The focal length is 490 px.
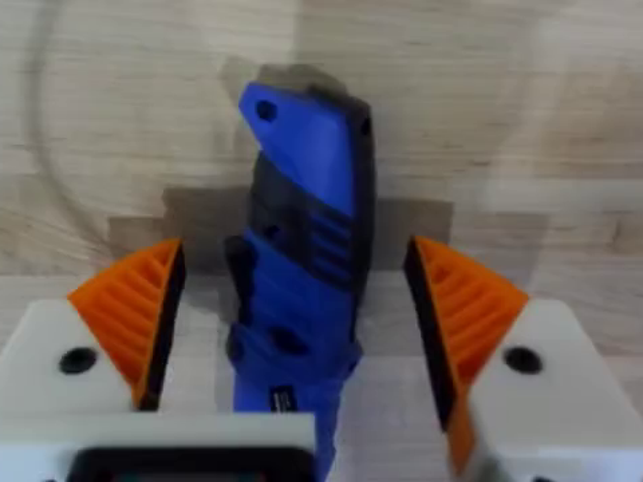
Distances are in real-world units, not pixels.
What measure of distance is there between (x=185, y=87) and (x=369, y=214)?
0.282ft

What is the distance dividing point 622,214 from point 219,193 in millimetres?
172

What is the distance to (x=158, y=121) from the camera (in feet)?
0.60

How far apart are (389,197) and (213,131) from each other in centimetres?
7.6

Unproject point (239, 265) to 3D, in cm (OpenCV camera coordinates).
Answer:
(-3.4, 1.0, 19.8)

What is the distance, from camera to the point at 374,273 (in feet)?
0.73

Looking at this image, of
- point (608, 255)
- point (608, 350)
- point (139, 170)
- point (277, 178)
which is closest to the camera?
point (277, 178)

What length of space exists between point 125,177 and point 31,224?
46 mm

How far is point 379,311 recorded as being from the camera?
9.07 inches

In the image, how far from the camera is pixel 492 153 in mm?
202

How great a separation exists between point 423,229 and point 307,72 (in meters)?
0.08

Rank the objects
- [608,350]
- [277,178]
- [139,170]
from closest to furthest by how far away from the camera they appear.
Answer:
[277,178], [139,170], [608,350]

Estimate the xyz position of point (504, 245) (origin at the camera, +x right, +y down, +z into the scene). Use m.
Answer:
(0.080, 0.002, 0.221)

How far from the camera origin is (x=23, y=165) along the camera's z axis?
0.606 feet

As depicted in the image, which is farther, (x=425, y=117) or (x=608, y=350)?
(x=608, y=350)

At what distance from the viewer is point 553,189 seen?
0.694 ft

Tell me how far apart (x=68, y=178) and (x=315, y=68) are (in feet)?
0.35

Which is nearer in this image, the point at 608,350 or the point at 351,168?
the point at 351,168

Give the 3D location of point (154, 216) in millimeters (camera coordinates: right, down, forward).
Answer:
(-69, -10, 199)

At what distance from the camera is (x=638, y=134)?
204 mm

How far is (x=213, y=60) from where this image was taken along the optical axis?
0.18 meters

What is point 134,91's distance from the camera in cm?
17.7
